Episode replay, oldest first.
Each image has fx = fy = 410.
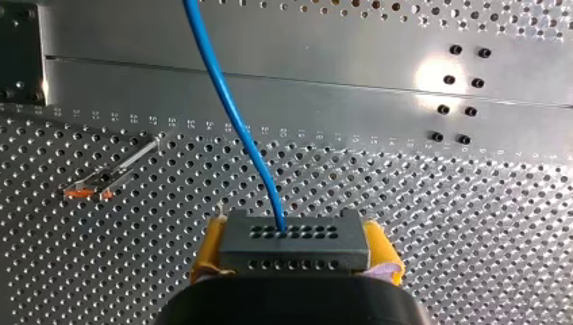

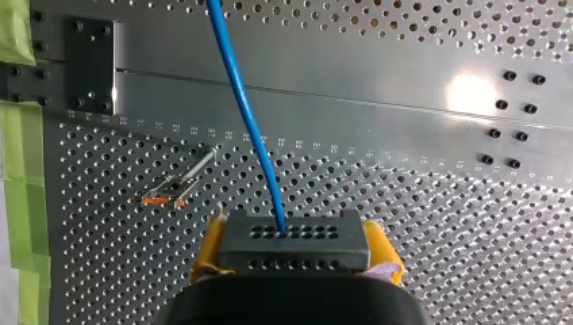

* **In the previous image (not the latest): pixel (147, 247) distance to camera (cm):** 48.1
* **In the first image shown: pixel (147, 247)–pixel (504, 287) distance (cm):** 43.5
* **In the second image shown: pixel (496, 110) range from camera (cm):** 43.4
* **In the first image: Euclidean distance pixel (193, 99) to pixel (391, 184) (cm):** 23.7
